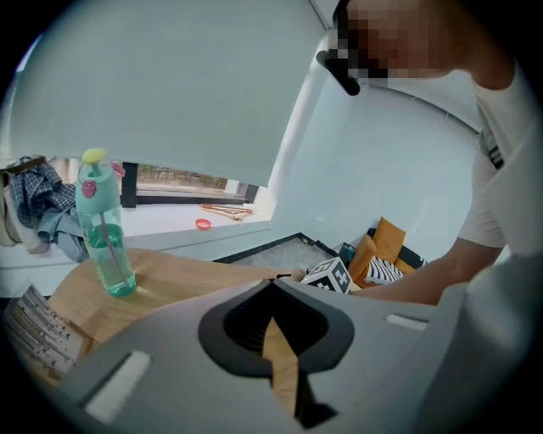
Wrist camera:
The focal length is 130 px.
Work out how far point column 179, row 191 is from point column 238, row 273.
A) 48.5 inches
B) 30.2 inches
B
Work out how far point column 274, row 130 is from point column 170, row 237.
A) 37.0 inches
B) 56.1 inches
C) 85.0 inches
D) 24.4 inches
A
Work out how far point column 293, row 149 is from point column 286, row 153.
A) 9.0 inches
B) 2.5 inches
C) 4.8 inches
B
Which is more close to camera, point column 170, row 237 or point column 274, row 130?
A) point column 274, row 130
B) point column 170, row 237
B
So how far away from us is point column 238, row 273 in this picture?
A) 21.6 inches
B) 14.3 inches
B
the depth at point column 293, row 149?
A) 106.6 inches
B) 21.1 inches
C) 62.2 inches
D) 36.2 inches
D
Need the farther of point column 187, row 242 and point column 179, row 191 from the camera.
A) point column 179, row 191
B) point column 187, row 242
A
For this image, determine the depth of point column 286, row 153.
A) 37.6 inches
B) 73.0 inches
A
